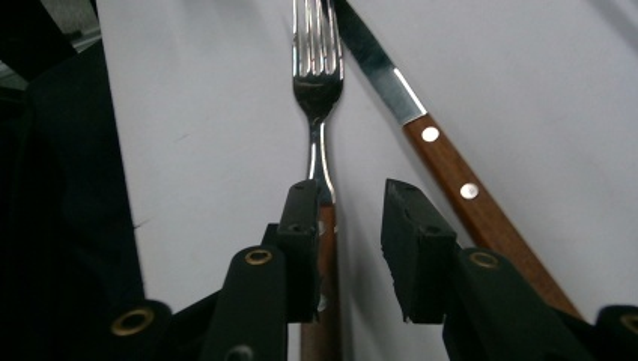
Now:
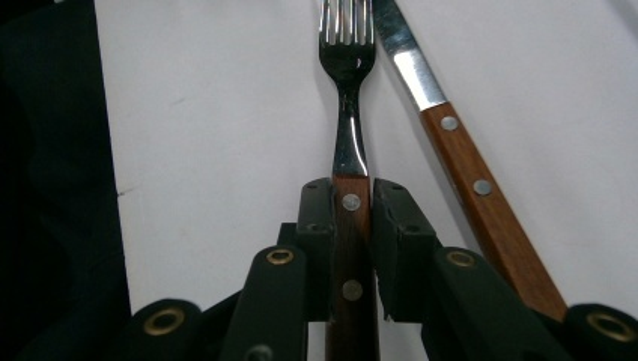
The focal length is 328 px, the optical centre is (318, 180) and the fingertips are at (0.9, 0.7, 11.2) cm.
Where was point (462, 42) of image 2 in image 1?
[438, 55]
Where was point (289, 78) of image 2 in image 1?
[277, 107]
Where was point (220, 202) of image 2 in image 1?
[224, 226]
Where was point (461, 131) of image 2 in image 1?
[442, 141]
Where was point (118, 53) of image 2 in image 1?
[127, 99]
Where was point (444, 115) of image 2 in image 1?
[425, 126]
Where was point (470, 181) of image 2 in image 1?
[456, 187]
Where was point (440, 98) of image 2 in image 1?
[419, 111]
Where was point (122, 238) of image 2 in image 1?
[140, 266]
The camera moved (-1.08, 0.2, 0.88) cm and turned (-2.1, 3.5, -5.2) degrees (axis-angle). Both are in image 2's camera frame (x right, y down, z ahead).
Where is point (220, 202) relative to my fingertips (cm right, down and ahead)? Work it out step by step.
Same point in image 1: (224, 226)
Lens distortion: small
Without the rotation = (224, 226) rotated by (2.1, -3.5, 5.2) degrees = (199, 205)
Disparity in x = 199 - 220 = -21 px
Pixels from centre = 199 - 318 = -119 px
Depth = (focal length × move right - pixels from centre × move ahead) / disparity = (328 × (-1.08) - (-119) × 0.88) / (-21) = (-354.24 - (-104.72)) / (-21) = -249.52 / (-21) = 11.9 cm
Right of the camera = (x - centre x) × depth / focal length = (220 - 318) × 11.9 / 328 = -3.6 cm
Down from the camera = (y - centre y) × depth / focal length = (202 - 180) × 11.9 / 328 = 0.8 cm
From the fingertips = (right, down, depth) - fingertips = (-3.6, 0.8, 11.9) - (0.9, 0.7, 11.2) = (-4.5, 0.1, 0.7) cm
Would the fingertips close on that exact spot? maybe
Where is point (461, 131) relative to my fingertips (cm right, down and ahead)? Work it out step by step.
Same point in image 1: (442, 141)
Lens distortion: small
Without the rotation = (442, 141) rotated by (2.1, -3.5, 5.2) degrees = (424, 140)
Disparity in x = 424 - 461 = -37 px
Pixels from centre = 424 - 318 = 106 px
Depth = (focal length × move right - pixels from centre × move ahead) / disparity = (328 × (-1.08) - 106 × 0.88) / (-37) = (-354.24 - 93.28) / (-37) = -447.52 / (-37) = 12.1 cm
Right of the camera = (x - centre x) × depth / focal length = (461 - 318) × 12.1 / 328 = 5.3 cm
Down from the camera = (y - centre y) × depth / focal length = (131 - 180) × 12.1 / 328 = -1.8 cm
From the fingertips = (right, down, depth) - fingertips = (5.3, -1.8, 12.1) - (0.9, 0.7, 11.2) = (4.4, -2.5, 0.9) cm
Would the fingertips close on that exact spot? no
